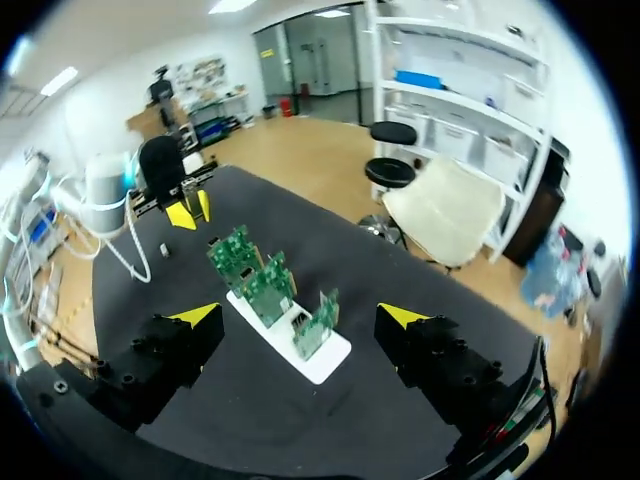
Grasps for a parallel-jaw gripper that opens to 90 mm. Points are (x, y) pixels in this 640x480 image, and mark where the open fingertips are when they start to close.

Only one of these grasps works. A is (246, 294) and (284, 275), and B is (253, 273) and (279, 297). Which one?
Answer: B

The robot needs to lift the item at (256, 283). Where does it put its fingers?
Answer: [[240, 302], [294, 265]]

